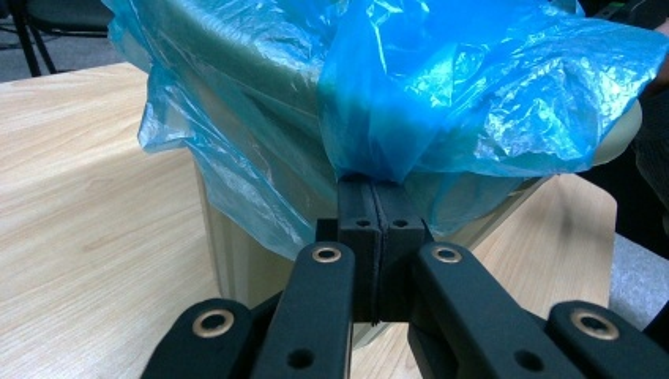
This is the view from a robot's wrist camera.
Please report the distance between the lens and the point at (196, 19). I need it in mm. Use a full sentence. Looking through the camera, the point at (196, 19) is about 106 millimeters away.
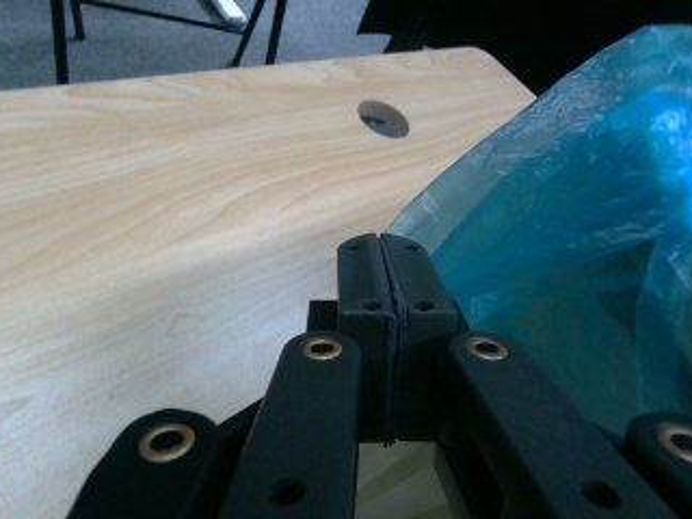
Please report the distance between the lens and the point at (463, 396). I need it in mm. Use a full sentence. Looking through the camera, the point at (463, 396) is about 69 millimeters away.
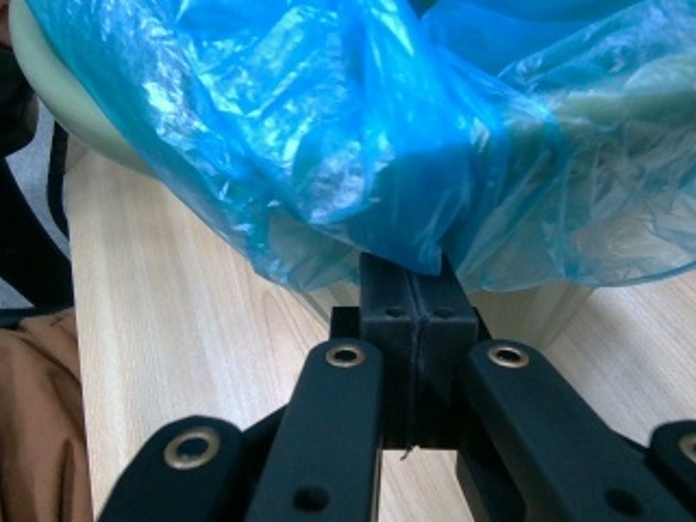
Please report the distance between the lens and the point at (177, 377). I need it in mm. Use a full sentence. Looking through the camera, the point at (177, 377) is about 278 millimeters away.
